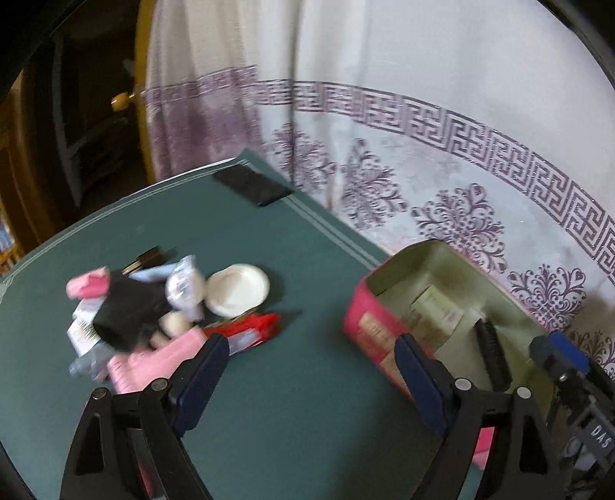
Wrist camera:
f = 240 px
distance camera point 461,235
Options: 51.9 cm | 12.7 cm | 25.7 cm
25.7 cm

From where the camera sits, does point 499,329 lie nearer than point 332,403?
Options: No | Yes
No

Tell me how far it is between point 196,124 and point 499,329.
Options: 322.9 cm | 156.4 cm | 75.8 cm
75.8 cm

